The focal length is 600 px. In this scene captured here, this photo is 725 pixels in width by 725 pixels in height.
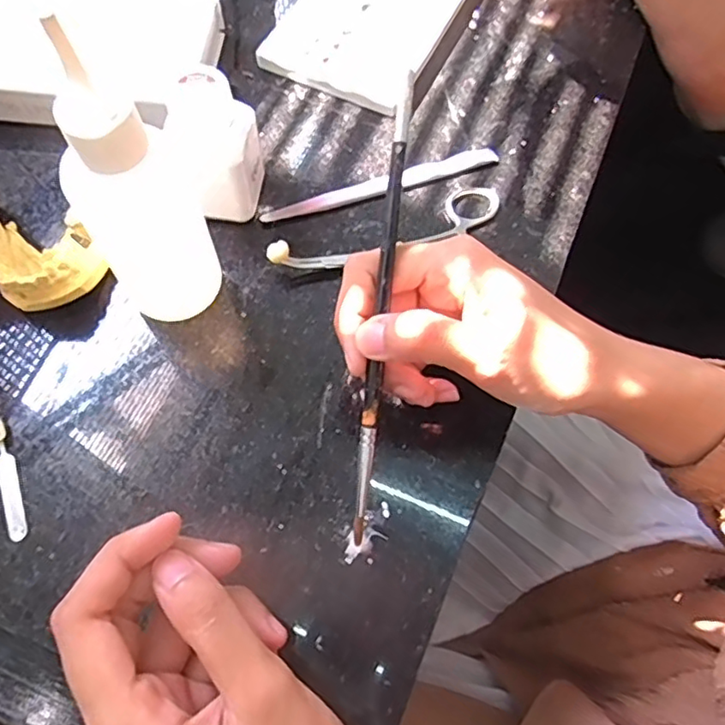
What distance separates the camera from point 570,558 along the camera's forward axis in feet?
1.472

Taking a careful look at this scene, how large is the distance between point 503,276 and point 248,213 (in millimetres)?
153

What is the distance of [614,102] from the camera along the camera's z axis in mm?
374

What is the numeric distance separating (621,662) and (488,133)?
0.363 m

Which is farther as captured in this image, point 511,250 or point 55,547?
point 511,250

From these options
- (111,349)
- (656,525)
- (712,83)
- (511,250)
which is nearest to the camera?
(111,349)

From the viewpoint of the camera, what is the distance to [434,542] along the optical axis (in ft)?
0.854

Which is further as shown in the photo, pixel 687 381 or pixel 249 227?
pixel 249 227

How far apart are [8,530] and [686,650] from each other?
401 mm

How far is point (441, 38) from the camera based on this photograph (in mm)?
388

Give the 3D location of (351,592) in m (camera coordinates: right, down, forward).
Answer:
(-0.004, 0.096, 0.251)

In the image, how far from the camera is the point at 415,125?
366 mm

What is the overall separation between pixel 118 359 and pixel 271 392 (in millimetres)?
77

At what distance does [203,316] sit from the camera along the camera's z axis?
0.996ft

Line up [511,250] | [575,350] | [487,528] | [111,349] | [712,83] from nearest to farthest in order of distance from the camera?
1. [575,350]
2. [111,349]
3. [511,250]
4. [712,83]
5. [487,528]

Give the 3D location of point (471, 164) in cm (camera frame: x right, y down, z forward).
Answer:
(6.4, -11.5, 34.9)

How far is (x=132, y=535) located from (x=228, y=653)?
50 millimetres

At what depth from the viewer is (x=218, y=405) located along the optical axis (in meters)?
0.283

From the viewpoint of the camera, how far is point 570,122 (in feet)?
1.199

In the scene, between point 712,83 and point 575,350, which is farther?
point 712,83

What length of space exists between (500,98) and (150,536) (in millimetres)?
322

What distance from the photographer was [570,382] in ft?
0.781

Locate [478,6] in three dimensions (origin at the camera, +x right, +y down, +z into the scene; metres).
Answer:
(0.080, -0.245, 0.412)
